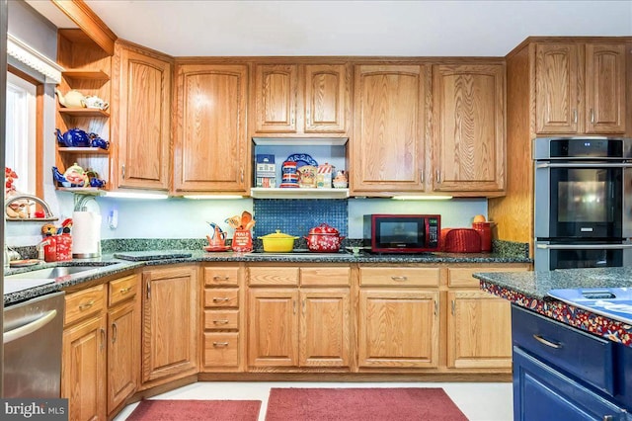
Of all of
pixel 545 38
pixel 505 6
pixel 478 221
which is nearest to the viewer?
pixel 505 6

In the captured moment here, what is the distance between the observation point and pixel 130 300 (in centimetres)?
237

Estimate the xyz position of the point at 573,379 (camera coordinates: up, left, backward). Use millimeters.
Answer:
(-475, -721, -1169)

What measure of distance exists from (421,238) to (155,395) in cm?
201

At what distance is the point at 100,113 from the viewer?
266cm

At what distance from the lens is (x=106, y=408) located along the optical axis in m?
2.09

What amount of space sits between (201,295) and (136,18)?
5.78 ft

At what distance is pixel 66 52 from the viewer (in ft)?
8.71

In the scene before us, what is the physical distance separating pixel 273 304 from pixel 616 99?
2671 millimetres

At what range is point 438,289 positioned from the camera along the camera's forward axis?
2.77m

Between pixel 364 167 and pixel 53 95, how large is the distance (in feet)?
6.82

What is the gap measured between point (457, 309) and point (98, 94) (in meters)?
2.76

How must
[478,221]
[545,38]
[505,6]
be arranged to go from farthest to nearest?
[478,221] > [545,38] > [505,6]

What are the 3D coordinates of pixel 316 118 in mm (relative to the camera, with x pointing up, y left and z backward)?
(672, -4, -3035)

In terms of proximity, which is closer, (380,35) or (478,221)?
(380,35)

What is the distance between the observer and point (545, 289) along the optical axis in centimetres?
131

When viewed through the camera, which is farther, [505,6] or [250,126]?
[250,126]

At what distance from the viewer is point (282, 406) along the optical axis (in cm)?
243

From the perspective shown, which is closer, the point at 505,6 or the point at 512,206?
the point at 505,6

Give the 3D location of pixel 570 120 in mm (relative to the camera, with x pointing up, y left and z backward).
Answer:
(601, -1691, -2773)

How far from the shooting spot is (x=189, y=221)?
3.33 metres

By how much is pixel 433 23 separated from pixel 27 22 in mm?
2331

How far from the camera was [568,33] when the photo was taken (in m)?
2.71
